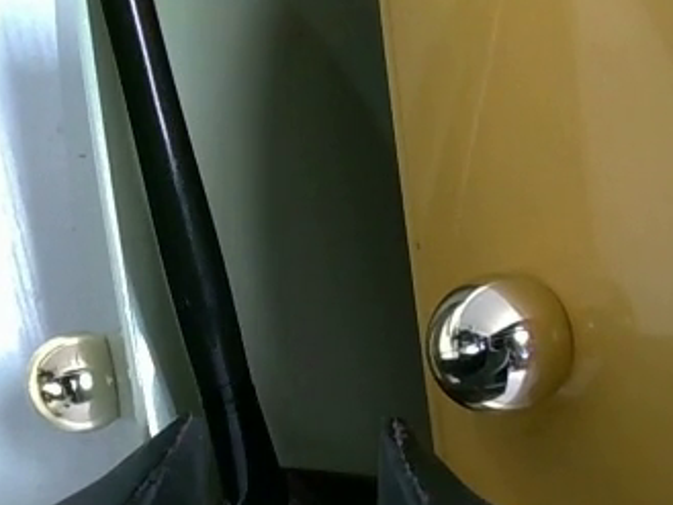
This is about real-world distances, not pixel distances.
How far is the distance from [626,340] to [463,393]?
2.7 centimetres

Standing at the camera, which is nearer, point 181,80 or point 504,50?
point 504,50

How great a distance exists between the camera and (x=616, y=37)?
11.0 centimetres

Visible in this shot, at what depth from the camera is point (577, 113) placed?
0.117 metres

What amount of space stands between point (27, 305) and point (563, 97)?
0.550ft

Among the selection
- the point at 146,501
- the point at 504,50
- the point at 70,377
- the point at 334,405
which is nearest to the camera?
the point at 146,501

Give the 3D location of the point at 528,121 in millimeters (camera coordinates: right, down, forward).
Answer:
(29, -20, 126)

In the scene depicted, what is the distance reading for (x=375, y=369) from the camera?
231mm

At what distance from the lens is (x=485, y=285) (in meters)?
0.128

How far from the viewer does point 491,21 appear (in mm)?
131

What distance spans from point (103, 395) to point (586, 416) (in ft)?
0.336

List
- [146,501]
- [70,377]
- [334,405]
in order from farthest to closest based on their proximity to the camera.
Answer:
1. [334,405]
2. [70,377]
3. [146,501]

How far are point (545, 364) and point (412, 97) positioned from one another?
0.058m

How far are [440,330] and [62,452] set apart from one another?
145mm

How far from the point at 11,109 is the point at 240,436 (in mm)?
116

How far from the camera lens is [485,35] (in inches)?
5.24

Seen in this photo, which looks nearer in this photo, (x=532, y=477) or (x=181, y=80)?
(x=532, y=477)

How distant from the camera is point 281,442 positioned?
0.710ft

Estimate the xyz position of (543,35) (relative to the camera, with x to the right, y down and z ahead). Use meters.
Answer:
(0.030, -0.031, 0.122)

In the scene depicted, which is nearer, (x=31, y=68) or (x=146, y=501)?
(x=146, y=501)

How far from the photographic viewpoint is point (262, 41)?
0.642ft

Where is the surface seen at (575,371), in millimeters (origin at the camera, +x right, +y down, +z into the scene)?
(37, 18, 122)

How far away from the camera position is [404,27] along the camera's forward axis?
0.504 ft
